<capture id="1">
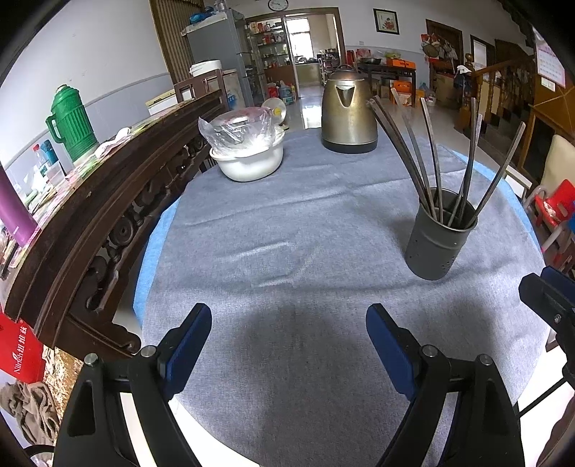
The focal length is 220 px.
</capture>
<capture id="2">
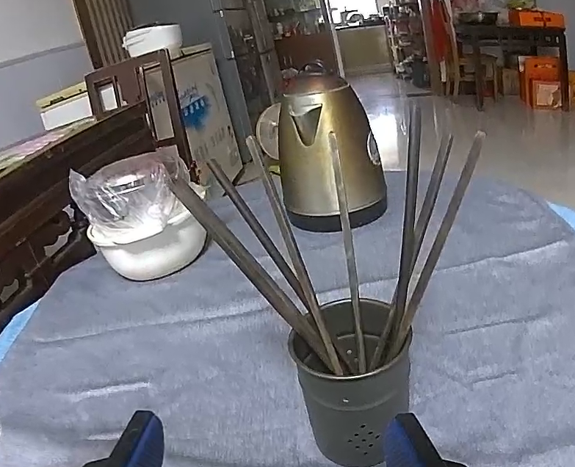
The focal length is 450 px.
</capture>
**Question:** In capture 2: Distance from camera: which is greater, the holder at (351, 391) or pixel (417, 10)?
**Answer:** pixel (417, 10)

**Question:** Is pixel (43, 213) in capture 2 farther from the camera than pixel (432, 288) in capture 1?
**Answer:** yes

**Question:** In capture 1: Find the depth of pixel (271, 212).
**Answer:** 42.5 cm

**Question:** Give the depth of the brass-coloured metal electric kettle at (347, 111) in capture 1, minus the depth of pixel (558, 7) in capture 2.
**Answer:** -309.3 cm

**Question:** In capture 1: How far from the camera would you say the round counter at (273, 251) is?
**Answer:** 35.8 cm

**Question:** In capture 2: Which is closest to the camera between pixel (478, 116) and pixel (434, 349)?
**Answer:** pixel (434, 349)

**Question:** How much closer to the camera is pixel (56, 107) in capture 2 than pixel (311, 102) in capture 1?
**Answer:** 153.3 cm

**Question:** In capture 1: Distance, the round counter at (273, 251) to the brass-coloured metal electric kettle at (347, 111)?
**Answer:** 40.4 cm

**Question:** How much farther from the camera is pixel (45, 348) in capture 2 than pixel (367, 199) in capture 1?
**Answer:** 12.7 cm

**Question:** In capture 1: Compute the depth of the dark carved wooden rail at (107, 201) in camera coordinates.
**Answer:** 32.7 cm

